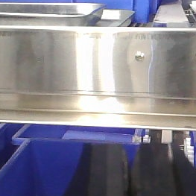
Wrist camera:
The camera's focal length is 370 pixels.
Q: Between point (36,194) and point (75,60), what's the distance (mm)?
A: 765 millimetres
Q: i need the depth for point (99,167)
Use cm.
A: 10.3 centimetres
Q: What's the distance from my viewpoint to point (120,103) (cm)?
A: 35.1 centimetres
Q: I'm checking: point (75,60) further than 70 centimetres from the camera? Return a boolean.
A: False
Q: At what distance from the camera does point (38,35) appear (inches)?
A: 13.3 inches
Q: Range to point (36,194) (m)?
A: 1.033 metres
